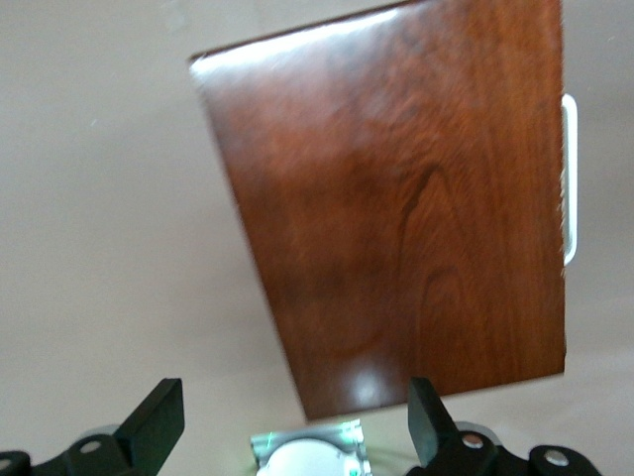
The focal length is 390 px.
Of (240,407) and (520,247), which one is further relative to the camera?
(240,407)

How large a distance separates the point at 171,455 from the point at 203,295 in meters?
0.34

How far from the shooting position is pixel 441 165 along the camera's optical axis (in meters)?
0.29

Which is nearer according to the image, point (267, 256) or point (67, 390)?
point (267, 256)

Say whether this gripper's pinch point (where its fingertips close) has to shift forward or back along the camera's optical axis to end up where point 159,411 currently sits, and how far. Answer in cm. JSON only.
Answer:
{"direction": "back", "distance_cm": 3.5}

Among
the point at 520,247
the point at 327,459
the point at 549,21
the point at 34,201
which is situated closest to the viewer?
the point at 549,21

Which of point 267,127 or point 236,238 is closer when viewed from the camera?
point 267,127

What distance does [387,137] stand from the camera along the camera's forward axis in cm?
28.6

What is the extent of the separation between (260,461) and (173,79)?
0.64 m

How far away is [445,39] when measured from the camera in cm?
26.3

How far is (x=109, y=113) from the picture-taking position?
47.6cm

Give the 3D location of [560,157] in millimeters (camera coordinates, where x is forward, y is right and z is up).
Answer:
(292, 184, 65)

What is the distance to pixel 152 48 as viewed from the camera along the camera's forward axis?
45.0cm

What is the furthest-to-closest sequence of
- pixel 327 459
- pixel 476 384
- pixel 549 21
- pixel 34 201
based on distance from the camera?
pixel 327 459, pixel 34 201, pixel 476 384, pixel 549 21

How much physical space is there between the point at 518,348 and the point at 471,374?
0.164 ft

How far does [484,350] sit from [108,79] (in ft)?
1.70

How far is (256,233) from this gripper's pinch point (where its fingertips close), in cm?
17.0

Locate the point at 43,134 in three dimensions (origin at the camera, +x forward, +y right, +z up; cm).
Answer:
(48.4, -35.3, 13.7)

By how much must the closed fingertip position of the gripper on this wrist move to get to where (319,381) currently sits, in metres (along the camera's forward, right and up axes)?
(0.204, 0.010, -0.071)

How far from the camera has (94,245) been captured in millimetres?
538

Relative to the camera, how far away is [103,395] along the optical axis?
0.63m

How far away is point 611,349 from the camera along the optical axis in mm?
604

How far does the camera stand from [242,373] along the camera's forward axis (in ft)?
2.02

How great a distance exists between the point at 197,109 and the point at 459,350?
40.5cm

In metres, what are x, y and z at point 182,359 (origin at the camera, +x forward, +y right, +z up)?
(0.607, -0.218, -0.186)

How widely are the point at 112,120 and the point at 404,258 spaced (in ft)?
1.32

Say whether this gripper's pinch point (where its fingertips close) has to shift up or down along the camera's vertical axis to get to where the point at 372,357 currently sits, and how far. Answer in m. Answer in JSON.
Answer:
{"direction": "down", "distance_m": 0.045}
